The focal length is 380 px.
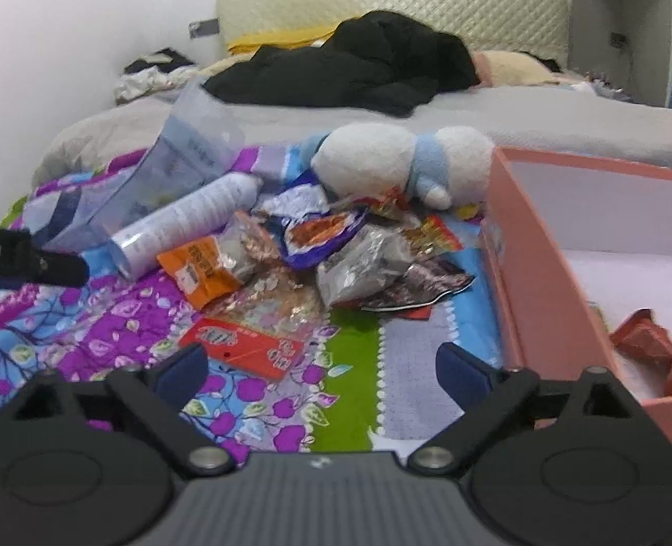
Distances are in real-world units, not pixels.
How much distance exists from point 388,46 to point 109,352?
0.85m

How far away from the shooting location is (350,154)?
0.43 meters

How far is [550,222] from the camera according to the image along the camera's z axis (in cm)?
37.6

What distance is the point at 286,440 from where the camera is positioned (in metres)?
0.23

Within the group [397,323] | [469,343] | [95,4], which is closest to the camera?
[469,343]

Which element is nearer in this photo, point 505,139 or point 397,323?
point 397,323

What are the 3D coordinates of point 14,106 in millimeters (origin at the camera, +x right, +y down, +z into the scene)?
(-1103, -559, 873)

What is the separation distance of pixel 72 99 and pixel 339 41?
1159 millimetres

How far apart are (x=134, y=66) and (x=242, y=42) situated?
0.56 meters

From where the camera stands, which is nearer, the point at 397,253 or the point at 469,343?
the point at 469,343

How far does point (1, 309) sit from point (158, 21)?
203.8 centimetres

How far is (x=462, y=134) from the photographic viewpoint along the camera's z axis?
1.384ft

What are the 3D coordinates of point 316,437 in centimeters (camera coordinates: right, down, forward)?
(-1.2, 10.7, 23.2)

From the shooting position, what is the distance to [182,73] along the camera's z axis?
1.56 metres

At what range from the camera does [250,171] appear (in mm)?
516

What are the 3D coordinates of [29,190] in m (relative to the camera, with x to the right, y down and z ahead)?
(-1.088, -0.281, 1.019)

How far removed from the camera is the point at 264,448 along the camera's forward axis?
224 millimetres

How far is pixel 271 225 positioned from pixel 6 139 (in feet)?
3.92

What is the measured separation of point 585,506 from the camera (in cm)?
4.0

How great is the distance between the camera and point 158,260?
15.19 inches

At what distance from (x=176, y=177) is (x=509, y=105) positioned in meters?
0.69

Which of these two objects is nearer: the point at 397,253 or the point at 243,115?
the point at 397,253

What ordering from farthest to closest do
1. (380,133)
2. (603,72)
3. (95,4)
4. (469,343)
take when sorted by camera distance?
(603,72)
(95,4)
(380,133)
(469,343)
